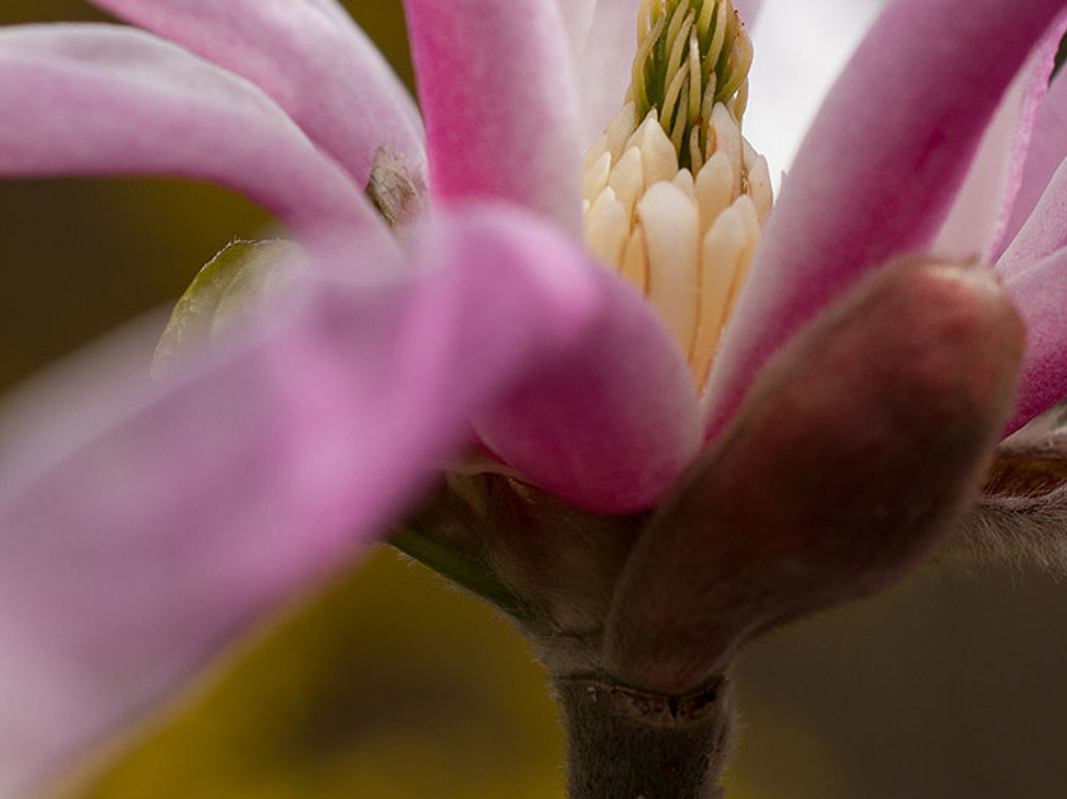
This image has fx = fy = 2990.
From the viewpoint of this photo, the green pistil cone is 12.6 cm away.
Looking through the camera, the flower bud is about 10.4 cm away.
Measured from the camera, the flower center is 12.5 cm away.
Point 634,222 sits 12.2 cm from the camera.
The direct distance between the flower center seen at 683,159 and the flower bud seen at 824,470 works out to 2.4 cm.
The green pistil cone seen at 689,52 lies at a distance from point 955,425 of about 2.7 cm.
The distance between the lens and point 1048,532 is 12.2 cm.
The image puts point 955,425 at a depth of 10.4 cm.
